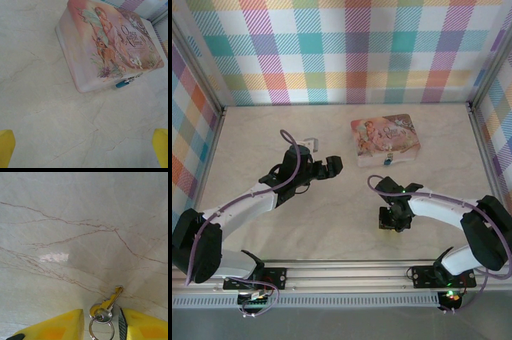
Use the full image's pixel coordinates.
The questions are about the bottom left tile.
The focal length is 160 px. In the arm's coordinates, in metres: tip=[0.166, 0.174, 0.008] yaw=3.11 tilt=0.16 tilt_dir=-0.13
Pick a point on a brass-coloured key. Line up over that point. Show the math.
Brass-coloured key: pixel (110, 301)
Going straight down, the gripper lands at: (101, 316)
Gap right in the picture ≈ 0.006 m
Gap up in the picture ≈ 0.013 m
Picture right, in the arm's axes = (cos(yaw), sin(yaw)) = (cos(3.11), sin(3.11)) = (-1.000, 0.032)
Picture up, in the arm's axes = (-sin(yaw), cos(yaw)) = (-0.032, -1.000)
Move = gap right * picture right + gap up * picture up = 0.006 * (-1.000, 0.032) + 0.013 * (-0.032, -1.000) = (-0.006, -0.013) m
Goal = tip + move = (0.166, 0.174) + (-0.006, -0.013) = (0.160, 0.161) m
Distance to move = sqrt((-0.006)^2 + (-0.013)^2) = 0.014 m
Already lined up (within 0.02 m)? 0.014 < 0.02, so yes
